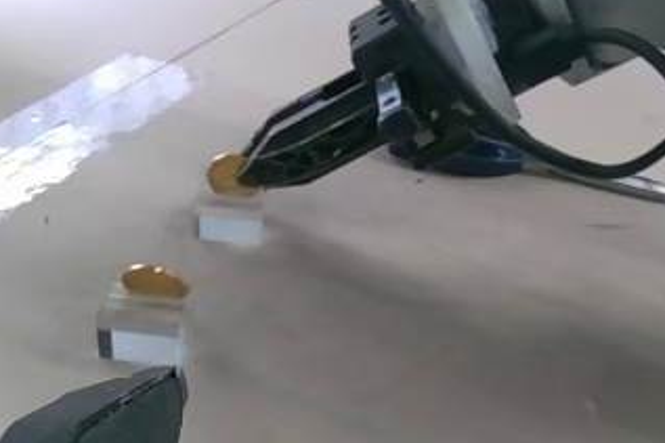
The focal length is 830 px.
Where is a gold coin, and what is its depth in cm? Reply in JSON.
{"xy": [141, 280], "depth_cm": 28.7}
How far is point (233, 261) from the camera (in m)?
0.345
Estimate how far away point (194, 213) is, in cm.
36.8
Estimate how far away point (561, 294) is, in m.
0.360
